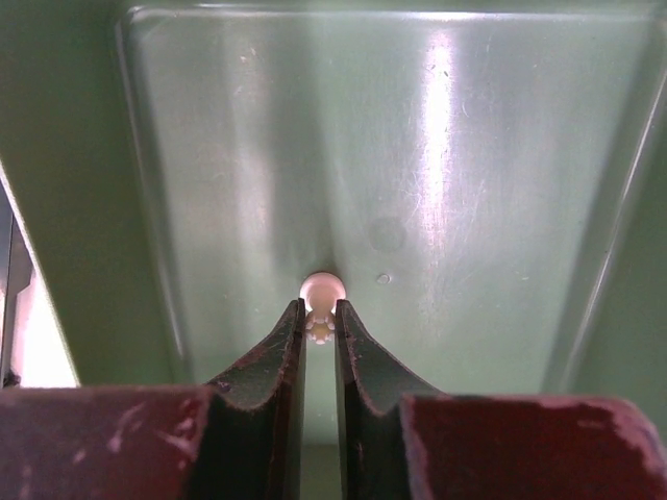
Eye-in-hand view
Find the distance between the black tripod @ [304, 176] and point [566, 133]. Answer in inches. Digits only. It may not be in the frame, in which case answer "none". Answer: none
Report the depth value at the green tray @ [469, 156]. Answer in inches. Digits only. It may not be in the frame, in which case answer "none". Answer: 5.6
